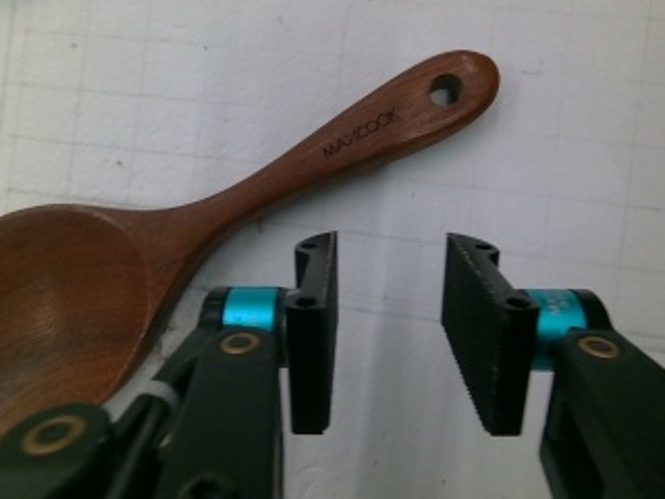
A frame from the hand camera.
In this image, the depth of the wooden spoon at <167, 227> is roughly 6 inches.
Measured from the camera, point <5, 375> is 6 inches away.
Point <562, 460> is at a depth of 3 inches.
